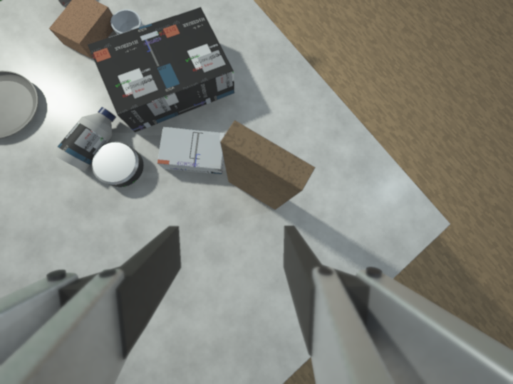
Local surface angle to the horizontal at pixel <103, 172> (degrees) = 0 degrees
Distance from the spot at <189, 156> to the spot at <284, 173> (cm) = 25 cm
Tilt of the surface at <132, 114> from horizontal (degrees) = 89 degrees
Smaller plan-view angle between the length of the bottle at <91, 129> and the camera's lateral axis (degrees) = 60 degrees
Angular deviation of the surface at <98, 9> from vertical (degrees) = 90 degrees
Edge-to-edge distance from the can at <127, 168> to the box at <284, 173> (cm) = 17 cm
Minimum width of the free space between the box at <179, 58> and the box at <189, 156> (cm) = 3 cm
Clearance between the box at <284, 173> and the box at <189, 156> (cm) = 2 cm
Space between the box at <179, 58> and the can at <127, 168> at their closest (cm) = 3 cm
